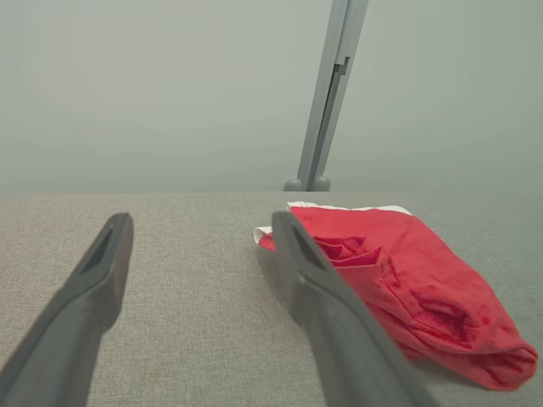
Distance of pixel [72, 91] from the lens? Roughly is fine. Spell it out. Sixty centimetres
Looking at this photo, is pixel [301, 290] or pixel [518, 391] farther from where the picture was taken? Pixel [518, 391]
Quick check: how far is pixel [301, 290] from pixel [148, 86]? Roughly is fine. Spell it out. Sixty-five centimetres
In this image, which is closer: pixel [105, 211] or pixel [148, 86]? Pixel [105, 211]
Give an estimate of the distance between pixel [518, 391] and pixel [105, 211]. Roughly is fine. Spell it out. Forty-one centimetres
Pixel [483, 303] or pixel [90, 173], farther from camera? Pixel [90, 173]
